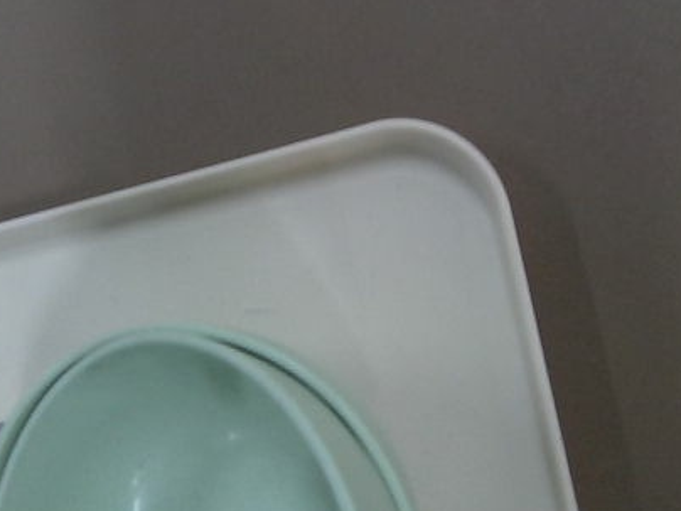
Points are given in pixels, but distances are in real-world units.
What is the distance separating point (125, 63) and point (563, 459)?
0.644ft

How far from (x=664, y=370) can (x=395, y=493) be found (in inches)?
3.51

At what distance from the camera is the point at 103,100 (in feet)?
0.910

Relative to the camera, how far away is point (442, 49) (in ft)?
0.794

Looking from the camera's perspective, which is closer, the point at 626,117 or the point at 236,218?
the point at 626,117

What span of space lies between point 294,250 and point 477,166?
0.221 feet

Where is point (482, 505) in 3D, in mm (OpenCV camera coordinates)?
(44, 77, 247)

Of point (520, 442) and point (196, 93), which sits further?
point (196, 93)

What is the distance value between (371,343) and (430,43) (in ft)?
0.320

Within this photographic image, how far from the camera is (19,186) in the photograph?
29.0cm

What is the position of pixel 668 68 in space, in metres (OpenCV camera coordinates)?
(0.095, -0.054, 0.224)

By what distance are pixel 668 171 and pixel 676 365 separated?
5.6cm

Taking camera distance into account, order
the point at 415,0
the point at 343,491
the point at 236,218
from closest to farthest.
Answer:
the point at 343,491
the point at 415,0
the point at 236,218

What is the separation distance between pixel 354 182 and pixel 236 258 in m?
0.049

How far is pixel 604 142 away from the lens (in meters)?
0.231

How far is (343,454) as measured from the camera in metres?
0.234

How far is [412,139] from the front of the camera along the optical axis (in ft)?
0.778

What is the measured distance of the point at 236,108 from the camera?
10.35 inches

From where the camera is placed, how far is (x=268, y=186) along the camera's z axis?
0.851ft

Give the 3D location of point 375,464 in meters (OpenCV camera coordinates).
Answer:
(0.011, 0.065, 0.248)

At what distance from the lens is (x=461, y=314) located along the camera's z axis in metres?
0.245

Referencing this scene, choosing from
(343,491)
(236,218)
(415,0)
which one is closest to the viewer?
(343,491)
